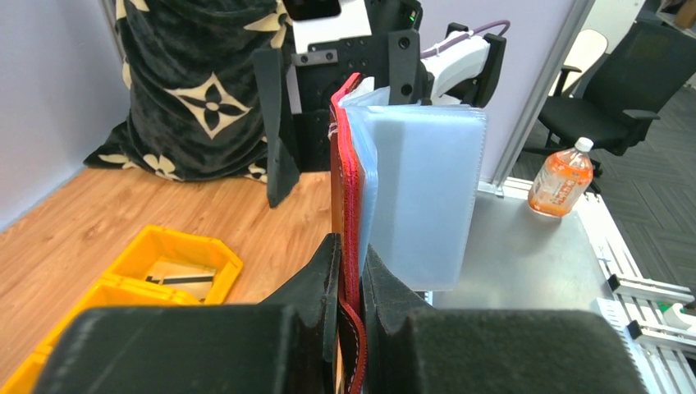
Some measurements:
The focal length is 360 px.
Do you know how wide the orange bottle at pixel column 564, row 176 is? 10.7 cm
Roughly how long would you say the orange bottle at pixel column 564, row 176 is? 20.0 cm
